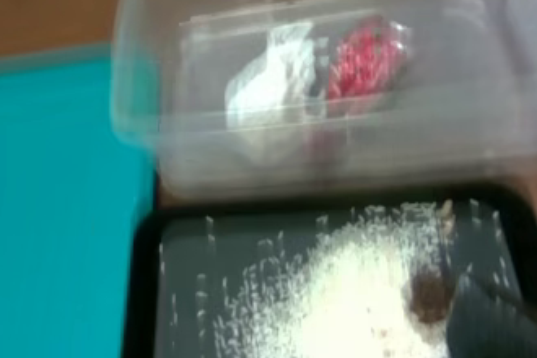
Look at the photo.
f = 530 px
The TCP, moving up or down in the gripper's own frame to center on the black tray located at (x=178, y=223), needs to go 7.4 inches down.
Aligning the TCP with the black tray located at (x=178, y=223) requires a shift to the left.
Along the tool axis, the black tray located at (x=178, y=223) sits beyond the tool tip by 10.9 inches.
